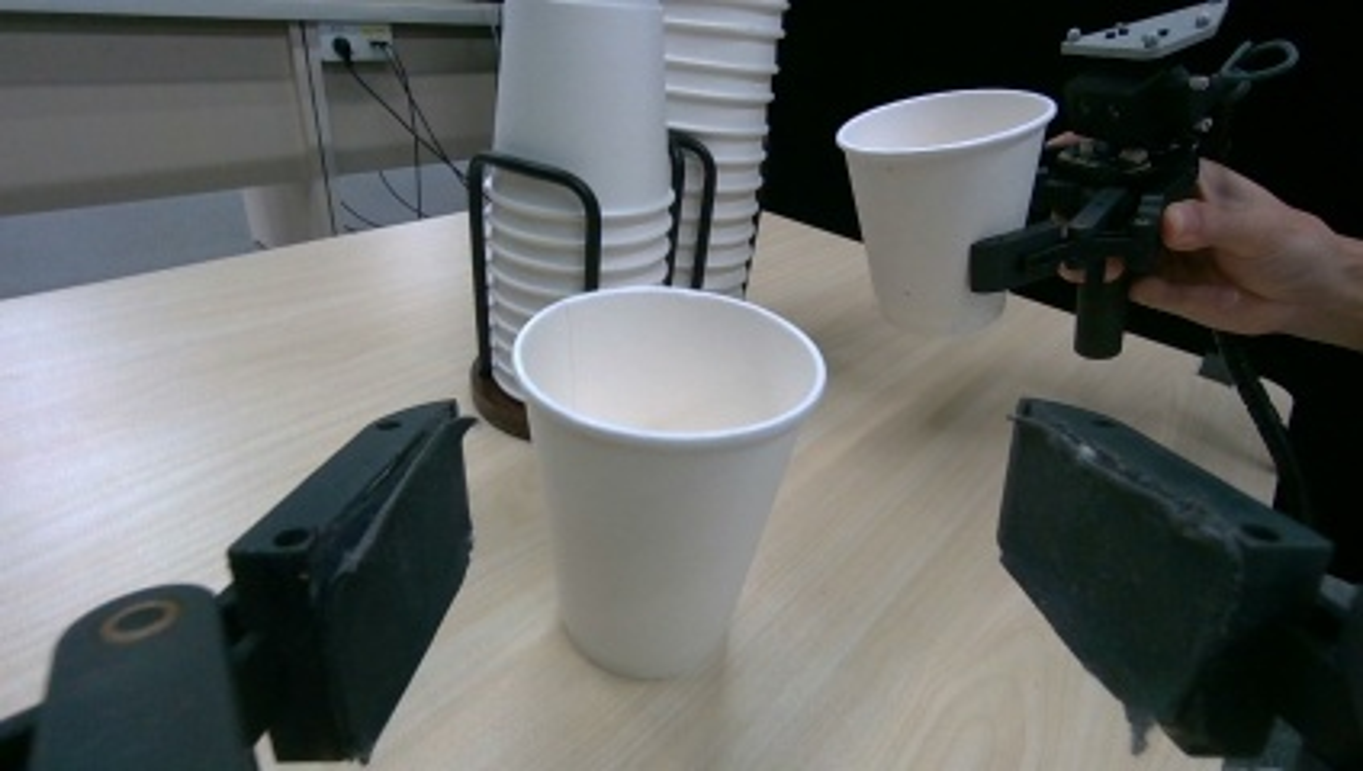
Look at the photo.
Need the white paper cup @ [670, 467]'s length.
Probably 11.9cm.

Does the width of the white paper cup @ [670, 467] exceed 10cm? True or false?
false

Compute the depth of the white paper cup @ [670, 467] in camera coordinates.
It's roughly 16.8cm from the lens.

